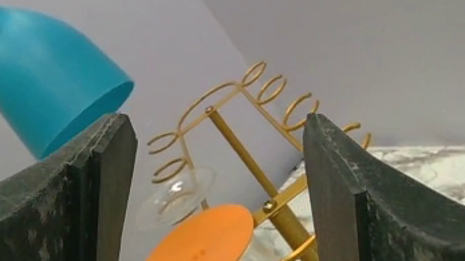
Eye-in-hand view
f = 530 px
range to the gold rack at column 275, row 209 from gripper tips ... 173 mm
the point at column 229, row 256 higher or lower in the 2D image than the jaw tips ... lower
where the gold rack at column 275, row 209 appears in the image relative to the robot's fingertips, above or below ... below
